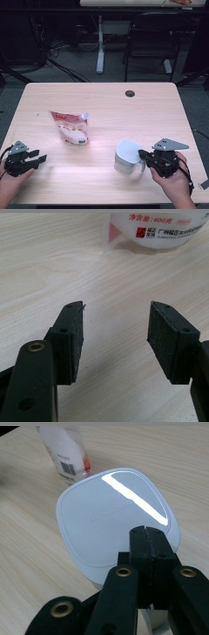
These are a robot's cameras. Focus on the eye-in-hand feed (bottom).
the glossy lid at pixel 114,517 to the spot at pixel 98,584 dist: 5 centimetres
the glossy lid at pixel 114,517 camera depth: 14 centimetres
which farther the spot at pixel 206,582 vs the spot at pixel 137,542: the spot at pixel 137,542
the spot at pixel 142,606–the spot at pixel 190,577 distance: 3 centimetres
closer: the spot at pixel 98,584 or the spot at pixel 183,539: the spot at pixel 98,584
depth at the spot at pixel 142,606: 8 centimetres
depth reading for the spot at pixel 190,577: 7 centimetres
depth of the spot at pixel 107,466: 36 centimetres
